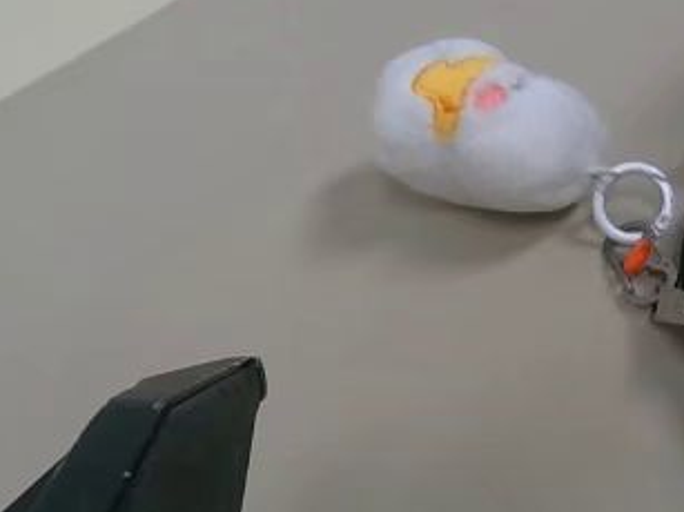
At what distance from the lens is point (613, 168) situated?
22.8 cm

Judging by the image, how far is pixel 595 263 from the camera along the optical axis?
21.9 centimetres

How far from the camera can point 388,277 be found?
0.239m

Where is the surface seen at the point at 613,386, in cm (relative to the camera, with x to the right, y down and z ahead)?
(6.2, 3.0, 19.4)

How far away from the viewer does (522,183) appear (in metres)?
0.219

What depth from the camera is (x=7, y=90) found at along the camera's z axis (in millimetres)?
393

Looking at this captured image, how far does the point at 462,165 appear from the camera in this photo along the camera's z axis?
222 millimetres

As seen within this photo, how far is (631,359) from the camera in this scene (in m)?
0.197

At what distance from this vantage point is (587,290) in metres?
0.215

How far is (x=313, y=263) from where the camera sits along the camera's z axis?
9.96 inches
